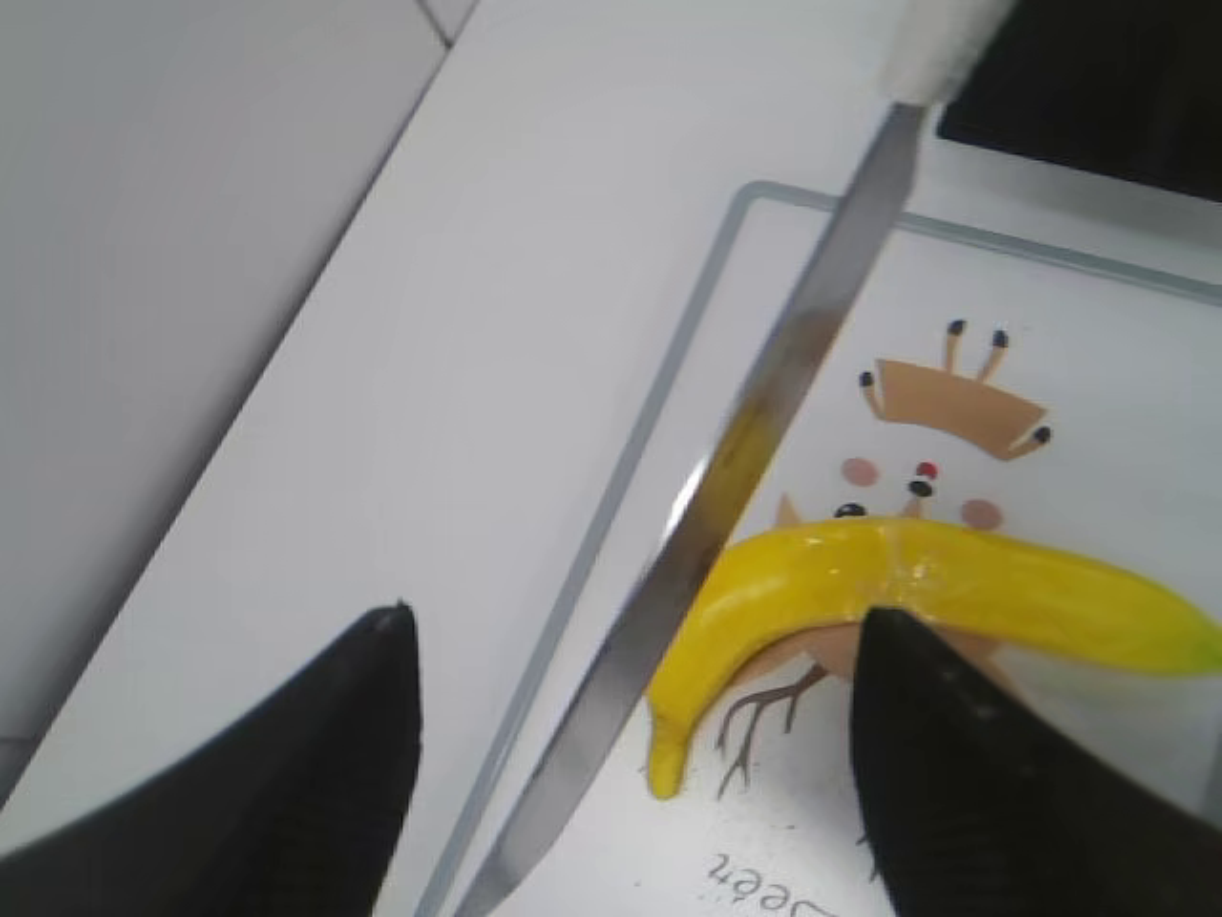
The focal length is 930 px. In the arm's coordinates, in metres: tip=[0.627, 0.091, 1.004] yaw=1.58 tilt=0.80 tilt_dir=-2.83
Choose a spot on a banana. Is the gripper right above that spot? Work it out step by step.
Banana: at (927, 585)
Going straight down, the gripper lands at: (811, 772)
Gap right in the image ≈ 0.042 m
Gap up in the image ≈ 0.053 m
Image right, in the arm's axes = (cos(yaw), sin(yaw)) = (cos(1.58), sin(1.58)) = (-0.009, 1.000)
Image up, in the arm's axes = (-sin(yaw), cos(yaw)) = (-1.000, -0.009)
Move = gap right * image right + gap up * image up = 0.042 * (-0.009, 1.000) + 0.053 * (-1.000, -0.009) = (-0.053, 0.042) m
Target = tip + move = (0.627, 0.091) + (-0.053, 0.042) = (0.574, 0.133) m
Distance to move = sqrt((-0.053)^2 + 0.042^2) = 0.068 m
Lined up (within 0.02 m)? 0.068 >= 0.02, so no
